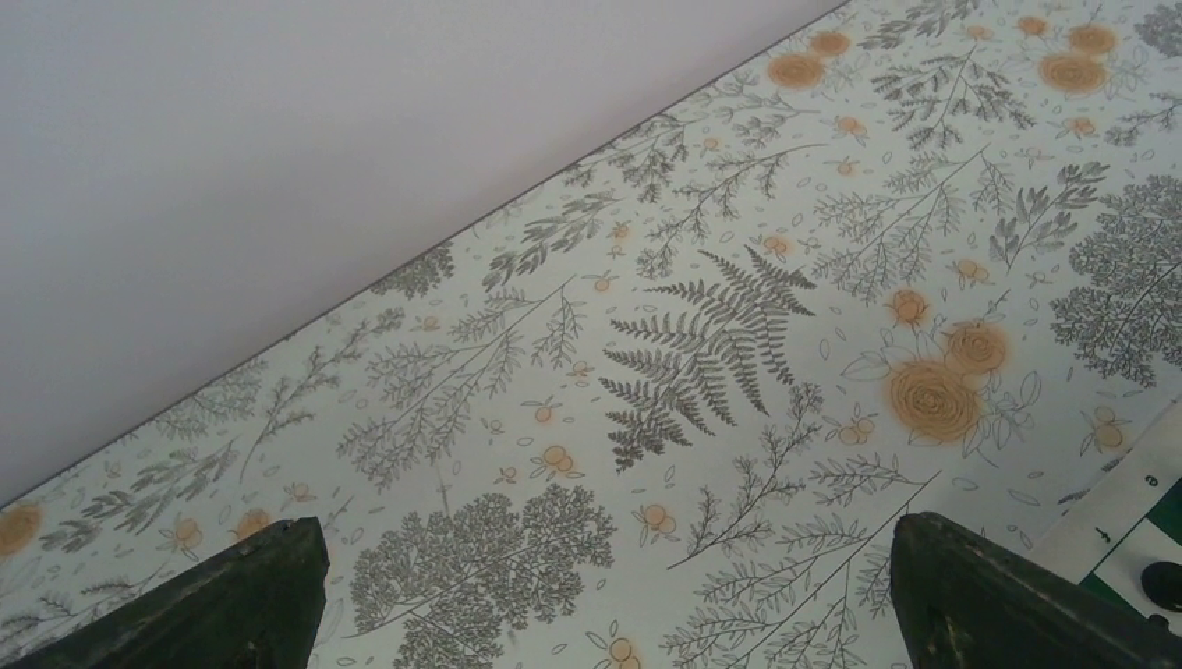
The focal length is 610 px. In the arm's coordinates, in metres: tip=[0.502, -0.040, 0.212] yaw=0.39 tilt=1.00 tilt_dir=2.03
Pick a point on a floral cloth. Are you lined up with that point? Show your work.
Floral cloth: at (810, 326)
Spot straight below the gripper: (659, 652)
Offset right in the picture ≈ 0.093 m
Offset up in the picture ≈ 0.158 m
Picture right, in the arm's axes = (cos(yaw), sin(yaw)) = (cos(0.39), sin(0.39)) = (0.925, 0.380)
Picture up, in the arm's axes = (-sin(yaw), cos(yaw)) = (-0.380, 0.925)
Move = offset right · picture right + offset up · picture up = 0.093 · (0.925, 0.380) + 0.158 · (-0.380, 0.925) = (0.026, 0.181) m
New position = tip + move = (0.502, -0.040) + (0.026, 0.181) = (0.528, 0.141) m
Length of the move = √(0.026² + 0.181²) = 0.183 m
Lined up (within 0.02 m)? 0.183 ≥ 0.02, so no
